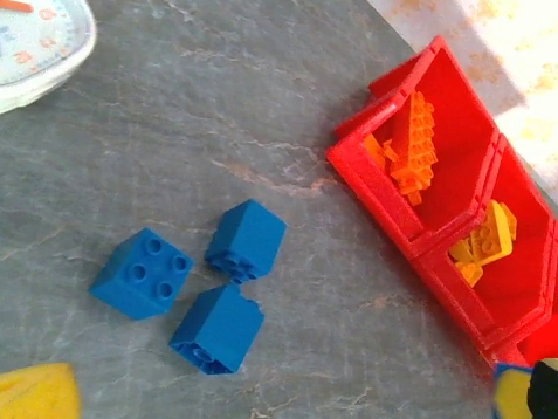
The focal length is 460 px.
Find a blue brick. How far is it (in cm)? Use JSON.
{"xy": [245, 247], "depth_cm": 27.8}
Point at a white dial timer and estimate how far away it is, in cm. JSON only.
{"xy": [11, 25], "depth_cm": 22.3}
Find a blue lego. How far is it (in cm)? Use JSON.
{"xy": [140, 280], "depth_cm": 21.9}
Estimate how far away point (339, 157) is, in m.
0.360
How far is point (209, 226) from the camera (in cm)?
30.4
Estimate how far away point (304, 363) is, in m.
0.322
